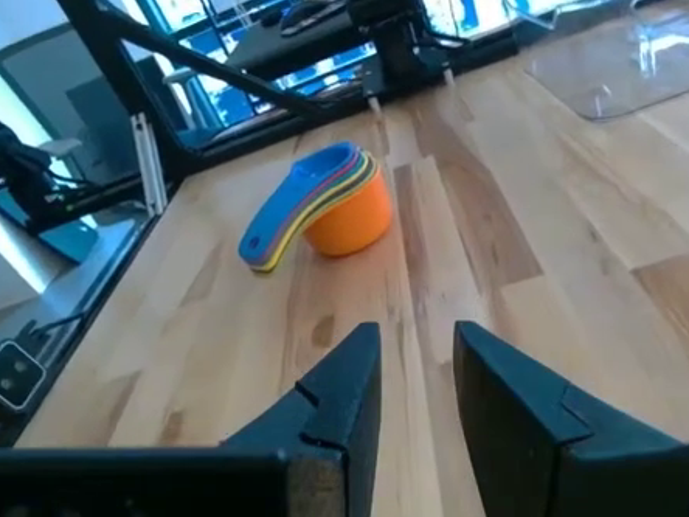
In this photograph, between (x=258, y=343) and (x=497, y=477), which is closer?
(x=497, y=477)

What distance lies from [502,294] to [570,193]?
4.61 inches

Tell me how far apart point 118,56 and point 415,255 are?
21.10 inches

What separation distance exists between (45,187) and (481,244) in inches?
29.48

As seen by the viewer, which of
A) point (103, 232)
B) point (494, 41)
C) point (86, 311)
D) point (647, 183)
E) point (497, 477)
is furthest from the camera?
point (103, 232)

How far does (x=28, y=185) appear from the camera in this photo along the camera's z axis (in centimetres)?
81.8

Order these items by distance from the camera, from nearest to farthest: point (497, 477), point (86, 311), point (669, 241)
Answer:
1. point (497, 477)
2. point (669, 241)
3. point (86, 311)

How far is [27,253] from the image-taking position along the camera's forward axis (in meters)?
2.986

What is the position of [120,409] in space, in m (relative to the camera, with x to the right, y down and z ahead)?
(-0.163, 0.110, 0.377)

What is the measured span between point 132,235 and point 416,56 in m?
0.448

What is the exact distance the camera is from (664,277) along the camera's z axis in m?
0.274

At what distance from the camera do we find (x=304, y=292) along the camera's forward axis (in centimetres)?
40.4

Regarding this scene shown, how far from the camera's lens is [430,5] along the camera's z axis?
0.674m

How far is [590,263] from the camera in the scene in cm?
30.6

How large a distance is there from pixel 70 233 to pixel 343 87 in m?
3.004

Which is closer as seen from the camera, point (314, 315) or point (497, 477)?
point (497, 477)

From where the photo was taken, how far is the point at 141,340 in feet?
1.454

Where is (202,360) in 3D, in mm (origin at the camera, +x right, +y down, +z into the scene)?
(-106, 77, 386)

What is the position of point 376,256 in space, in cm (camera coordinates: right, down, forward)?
(2.6, -0.1, 40.5)

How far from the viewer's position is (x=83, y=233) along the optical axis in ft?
10.887

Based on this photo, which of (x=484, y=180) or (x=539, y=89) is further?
(x=539, y=89)

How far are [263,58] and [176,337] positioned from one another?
2.594 ft

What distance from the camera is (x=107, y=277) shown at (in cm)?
57.6
